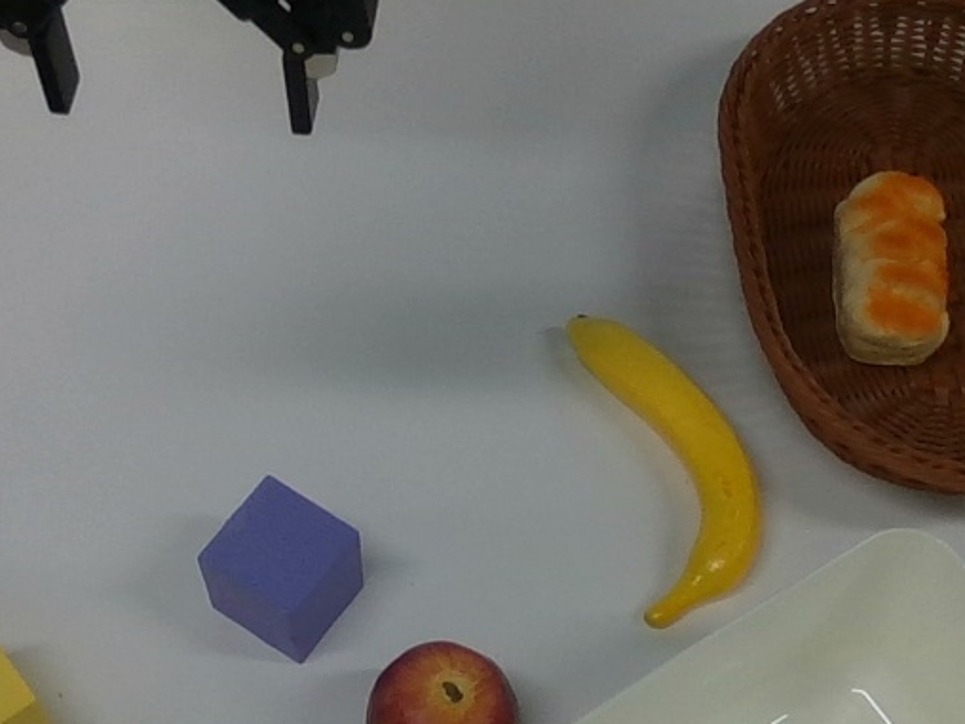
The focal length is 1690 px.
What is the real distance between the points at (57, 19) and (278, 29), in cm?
9.1
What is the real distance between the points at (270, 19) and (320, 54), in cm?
2.4
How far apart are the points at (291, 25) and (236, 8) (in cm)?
2.0
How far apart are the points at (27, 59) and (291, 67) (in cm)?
10.0
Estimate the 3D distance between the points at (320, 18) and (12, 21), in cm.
10.9
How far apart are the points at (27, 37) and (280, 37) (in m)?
0.092
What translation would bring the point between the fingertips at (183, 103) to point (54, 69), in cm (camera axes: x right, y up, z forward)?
-4.4, 0.6, -2.0
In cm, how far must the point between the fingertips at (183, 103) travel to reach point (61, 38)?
4.9
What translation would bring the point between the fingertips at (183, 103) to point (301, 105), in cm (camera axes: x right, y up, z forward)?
4.6, -0.7, -2.2
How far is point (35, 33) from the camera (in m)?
0.604
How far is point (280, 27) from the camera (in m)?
0.582
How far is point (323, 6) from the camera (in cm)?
58.7
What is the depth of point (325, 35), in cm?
59.0
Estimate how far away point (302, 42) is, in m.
0.587
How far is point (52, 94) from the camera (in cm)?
62.4
